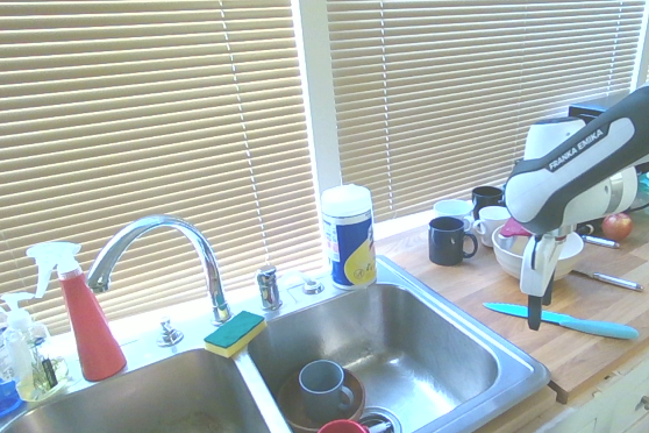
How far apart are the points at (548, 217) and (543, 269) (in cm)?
14.1
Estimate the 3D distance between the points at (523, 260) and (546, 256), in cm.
3.2
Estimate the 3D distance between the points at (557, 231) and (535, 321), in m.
0.169
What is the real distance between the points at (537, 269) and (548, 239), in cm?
5.8
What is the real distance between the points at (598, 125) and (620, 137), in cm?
2.9
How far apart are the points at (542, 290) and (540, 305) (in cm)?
6.8
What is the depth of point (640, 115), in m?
0.444
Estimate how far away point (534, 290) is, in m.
0.701
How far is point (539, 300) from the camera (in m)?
0.750
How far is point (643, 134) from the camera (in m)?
0.445
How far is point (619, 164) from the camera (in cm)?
47.6
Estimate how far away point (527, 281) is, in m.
0.702
